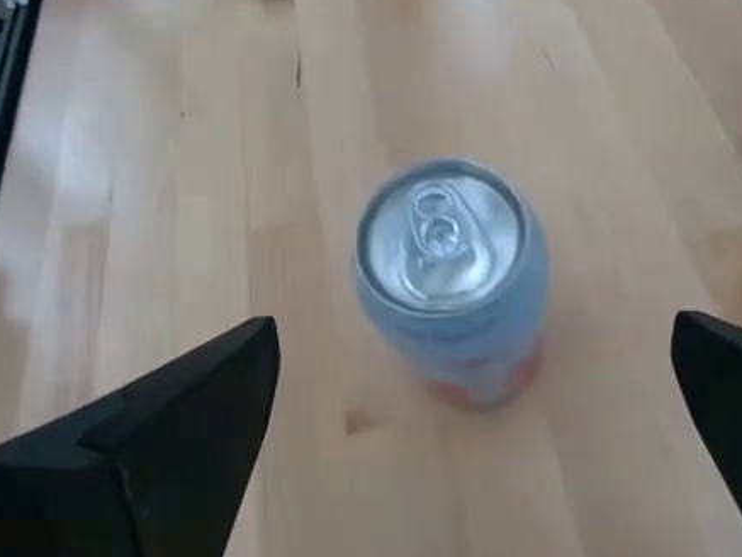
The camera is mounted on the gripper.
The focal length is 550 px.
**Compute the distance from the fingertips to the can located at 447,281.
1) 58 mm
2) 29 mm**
1

